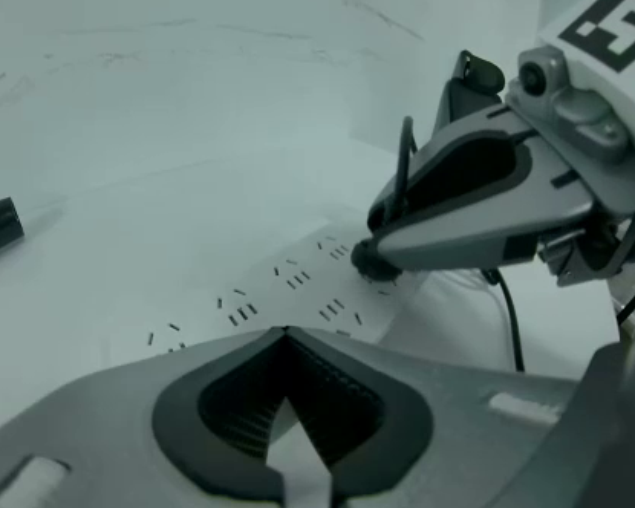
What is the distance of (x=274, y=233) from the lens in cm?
22.6

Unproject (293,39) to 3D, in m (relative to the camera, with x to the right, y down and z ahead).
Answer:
(-0.033, -0.360, 0.287)

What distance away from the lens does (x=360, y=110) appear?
20.30 inches

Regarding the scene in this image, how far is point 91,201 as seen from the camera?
0.206 metres

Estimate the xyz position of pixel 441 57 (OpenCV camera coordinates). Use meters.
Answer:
(0.497, -0.715, 0.639)

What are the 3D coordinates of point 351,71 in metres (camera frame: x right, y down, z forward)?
(0.086, -0.401, 0.416)

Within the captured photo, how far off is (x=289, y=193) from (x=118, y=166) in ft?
0.807

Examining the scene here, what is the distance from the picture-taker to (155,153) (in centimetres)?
26.2

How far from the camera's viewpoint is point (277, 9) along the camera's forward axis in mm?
237

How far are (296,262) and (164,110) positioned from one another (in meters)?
0.284

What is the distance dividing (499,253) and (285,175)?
0.295 metres

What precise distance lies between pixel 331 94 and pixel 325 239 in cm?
40.5

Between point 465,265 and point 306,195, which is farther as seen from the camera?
point 306,195

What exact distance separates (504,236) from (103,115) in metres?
0.387

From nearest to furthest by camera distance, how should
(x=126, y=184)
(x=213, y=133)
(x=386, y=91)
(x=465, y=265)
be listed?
(x=465, y=265) → (x=126, y=184) → (x=213, y=133) → (x=386, y=91)

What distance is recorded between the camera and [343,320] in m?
0.135

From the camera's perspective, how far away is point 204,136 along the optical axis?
0.300 meters

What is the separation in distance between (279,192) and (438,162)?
0.205 metres

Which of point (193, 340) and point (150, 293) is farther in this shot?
point (150, 293)

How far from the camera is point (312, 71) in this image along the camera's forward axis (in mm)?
356

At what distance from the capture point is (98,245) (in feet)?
0.544

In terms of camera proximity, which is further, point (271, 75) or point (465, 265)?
point (271, 75)

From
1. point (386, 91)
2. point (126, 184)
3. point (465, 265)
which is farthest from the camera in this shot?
point (386, 91)
